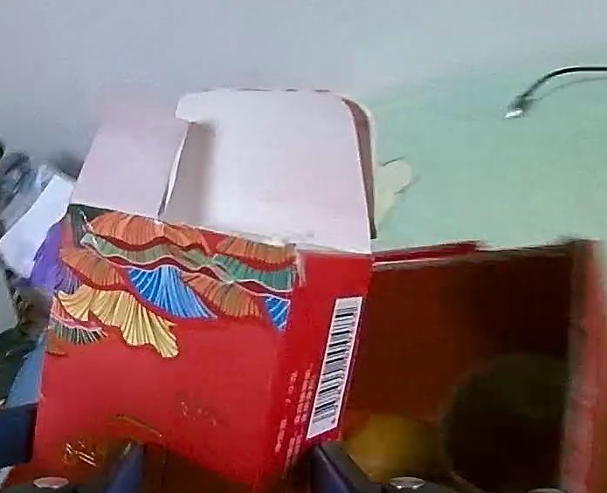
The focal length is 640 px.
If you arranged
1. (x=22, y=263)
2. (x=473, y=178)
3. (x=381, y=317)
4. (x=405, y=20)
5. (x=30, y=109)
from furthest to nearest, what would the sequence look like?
(x=30, y=109) > (x=22, y=263) > (x=405, y=20) > (x=473, y=178) > (x=381, y=317)

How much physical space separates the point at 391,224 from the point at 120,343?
0.408m

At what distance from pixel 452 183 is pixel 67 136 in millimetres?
596

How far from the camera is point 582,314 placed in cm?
22.1

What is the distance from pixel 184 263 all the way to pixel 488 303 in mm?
189

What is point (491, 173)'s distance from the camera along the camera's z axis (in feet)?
1.684

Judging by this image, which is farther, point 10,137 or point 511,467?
point 10,137

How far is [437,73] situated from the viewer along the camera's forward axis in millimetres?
639

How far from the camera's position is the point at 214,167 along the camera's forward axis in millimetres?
143

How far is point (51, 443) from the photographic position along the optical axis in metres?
0.152

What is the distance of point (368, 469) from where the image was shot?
0.297 m

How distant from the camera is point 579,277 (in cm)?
23.6

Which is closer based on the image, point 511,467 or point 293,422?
point 293,422

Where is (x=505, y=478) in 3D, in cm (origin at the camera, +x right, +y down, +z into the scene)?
(11.0, 12.1, 31.9)

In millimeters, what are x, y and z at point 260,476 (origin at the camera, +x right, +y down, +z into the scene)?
(-8, 46, 124)

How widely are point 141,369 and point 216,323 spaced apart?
0.023 m

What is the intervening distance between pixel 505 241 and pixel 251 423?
0.364 m

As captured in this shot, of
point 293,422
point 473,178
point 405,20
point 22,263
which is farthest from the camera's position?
point 22,263

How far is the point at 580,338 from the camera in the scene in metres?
0.213

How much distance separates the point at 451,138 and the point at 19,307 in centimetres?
50.5

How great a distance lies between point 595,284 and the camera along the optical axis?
0.234 m

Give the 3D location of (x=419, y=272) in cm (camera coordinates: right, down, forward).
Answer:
(5.1, 1.1, 28.4)

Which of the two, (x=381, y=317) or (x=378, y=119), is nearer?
(x=381, y=317)
